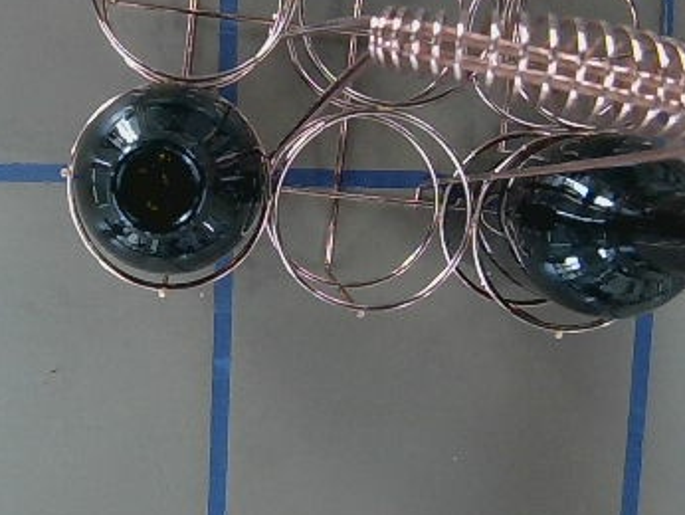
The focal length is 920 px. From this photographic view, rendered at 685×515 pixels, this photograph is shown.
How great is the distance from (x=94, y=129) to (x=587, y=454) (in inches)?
14.03

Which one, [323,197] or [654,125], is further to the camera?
[323,197]

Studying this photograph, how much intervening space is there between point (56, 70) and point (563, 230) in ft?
0.92

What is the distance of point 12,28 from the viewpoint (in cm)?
46.8

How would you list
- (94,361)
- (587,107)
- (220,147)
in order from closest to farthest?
1. (587,107)
2. (220,147)
3. (94,361)

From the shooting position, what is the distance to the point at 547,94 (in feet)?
0.59

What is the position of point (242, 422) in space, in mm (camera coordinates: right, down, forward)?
(-57, 93, 517)

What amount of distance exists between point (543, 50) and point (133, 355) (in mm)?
370

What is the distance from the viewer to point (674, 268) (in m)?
0.30

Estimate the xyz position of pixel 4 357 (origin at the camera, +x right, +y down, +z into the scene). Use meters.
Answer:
(-0.186, 0.055, 0.492)

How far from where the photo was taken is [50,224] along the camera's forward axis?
485 mm

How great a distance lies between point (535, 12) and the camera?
506 mm

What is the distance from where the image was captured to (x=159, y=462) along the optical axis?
51.3 centimetres

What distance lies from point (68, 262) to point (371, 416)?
0.19m

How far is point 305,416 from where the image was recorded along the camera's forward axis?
20.53 inches

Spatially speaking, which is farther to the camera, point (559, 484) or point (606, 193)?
point (559, 484)

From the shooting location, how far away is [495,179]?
0.40 meters

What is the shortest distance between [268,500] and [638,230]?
0.29 metres

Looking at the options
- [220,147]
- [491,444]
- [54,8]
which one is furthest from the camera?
[491,444]

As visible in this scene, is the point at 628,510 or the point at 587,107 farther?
the point at 628,510

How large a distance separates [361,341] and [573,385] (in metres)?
0.12

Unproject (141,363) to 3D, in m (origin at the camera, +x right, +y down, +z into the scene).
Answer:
(-0.112, 0.059, 0.504)

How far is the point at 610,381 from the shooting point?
54.4cm
